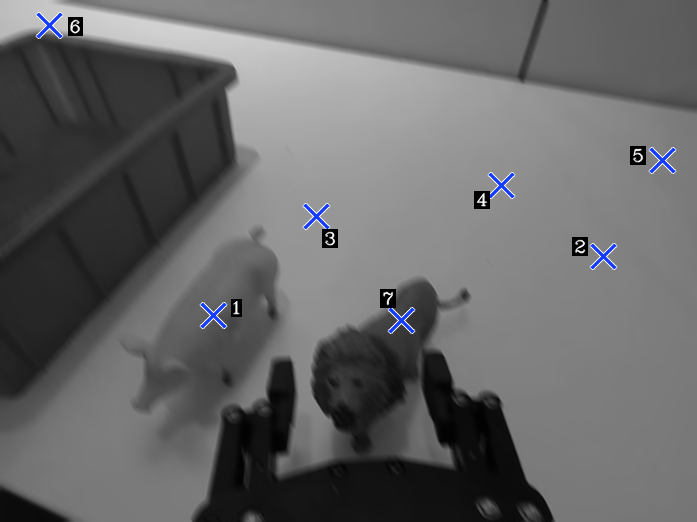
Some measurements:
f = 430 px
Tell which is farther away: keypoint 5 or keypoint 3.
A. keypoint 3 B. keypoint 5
B
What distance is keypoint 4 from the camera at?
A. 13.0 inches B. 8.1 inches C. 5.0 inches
A
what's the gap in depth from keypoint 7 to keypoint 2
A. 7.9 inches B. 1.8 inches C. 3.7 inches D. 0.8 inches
C
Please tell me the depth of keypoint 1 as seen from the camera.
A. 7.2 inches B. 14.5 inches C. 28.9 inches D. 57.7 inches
A
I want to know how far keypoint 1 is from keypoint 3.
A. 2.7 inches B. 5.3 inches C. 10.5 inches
B
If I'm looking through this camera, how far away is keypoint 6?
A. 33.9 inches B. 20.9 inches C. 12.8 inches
B
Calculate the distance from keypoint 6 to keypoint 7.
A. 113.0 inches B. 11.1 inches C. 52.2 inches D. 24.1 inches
D
